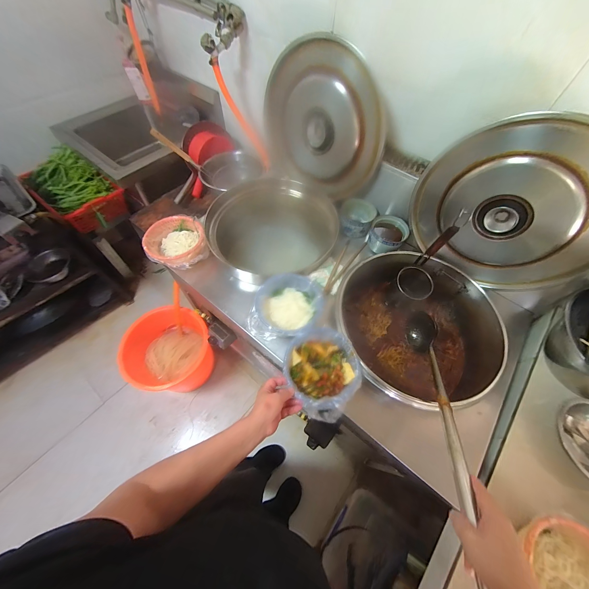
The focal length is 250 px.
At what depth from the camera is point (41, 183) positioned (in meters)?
1.343

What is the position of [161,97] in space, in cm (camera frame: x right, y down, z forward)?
(-73.6, -108.6, 138.8)

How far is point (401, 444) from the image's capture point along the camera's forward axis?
0.713 meters

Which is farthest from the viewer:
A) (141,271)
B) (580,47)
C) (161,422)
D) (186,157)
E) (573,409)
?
(141,271)

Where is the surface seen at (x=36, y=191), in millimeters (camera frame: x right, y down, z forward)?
(-1375, -552, 1343)

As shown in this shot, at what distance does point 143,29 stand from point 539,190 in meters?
1.844

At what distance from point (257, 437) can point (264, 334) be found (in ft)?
0.888

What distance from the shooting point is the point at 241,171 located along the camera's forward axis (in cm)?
121.5

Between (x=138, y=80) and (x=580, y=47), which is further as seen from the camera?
(x=138, y=80)

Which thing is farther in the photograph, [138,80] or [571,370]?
[138,80]

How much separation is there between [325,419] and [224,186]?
3.899 feet

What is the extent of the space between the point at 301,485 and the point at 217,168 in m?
1.602

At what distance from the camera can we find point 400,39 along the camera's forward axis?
2.124 ft

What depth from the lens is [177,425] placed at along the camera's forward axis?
1.381m

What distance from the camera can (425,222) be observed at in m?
0.872

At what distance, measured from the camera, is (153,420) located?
4.573ft

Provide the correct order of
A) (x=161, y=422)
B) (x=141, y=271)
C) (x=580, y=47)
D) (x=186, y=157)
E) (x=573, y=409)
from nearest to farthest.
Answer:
1. (x=580, y=47)
2. (x=573, y=409)
3. (x=186, y=157)
4. (x=161, y=422)
5. (x=141, y=271)

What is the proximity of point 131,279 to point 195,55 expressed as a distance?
4.647ft

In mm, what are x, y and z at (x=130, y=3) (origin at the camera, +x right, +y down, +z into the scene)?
(-756, -1343, 1162)

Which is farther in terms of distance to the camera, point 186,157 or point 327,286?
point 186,157

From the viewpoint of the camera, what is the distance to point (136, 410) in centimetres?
140.8

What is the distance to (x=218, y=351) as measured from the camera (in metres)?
1.483

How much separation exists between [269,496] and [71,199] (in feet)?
5.871
